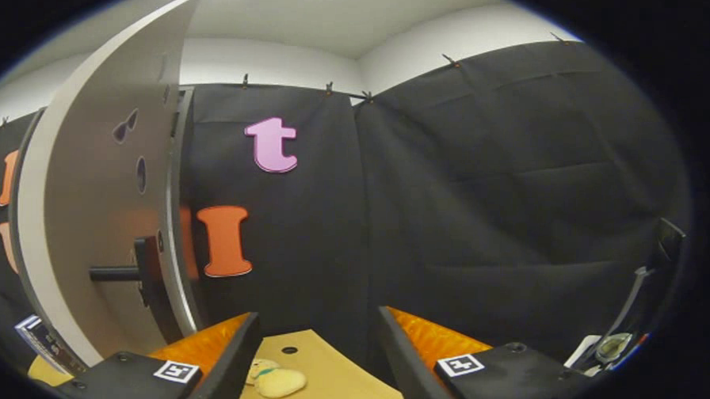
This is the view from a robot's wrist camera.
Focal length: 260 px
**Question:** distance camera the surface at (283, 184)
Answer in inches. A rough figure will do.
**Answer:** Approx. 38 in.

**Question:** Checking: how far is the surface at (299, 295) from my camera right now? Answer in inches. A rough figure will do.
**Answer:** Approx. 37 in.

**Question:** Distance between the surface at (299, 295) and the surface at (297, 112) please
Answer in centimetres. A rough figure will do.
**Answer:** Approx. 87 cm.

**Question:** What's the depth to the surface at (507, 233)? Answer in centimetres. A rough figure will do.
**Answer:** Approx. 75 cm.

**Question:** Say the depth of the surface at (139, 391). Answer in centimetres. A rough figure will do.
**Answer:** Approx. 4 cm.

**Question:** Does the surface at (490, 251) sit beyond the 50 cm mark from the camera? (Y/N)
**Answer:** Y.

